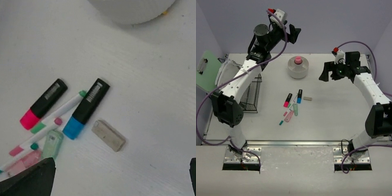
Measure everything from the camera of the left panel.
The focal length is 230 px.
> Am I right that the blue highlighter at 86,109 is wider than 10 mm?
Yes
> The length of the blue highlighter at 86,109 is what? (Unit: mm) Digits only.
104
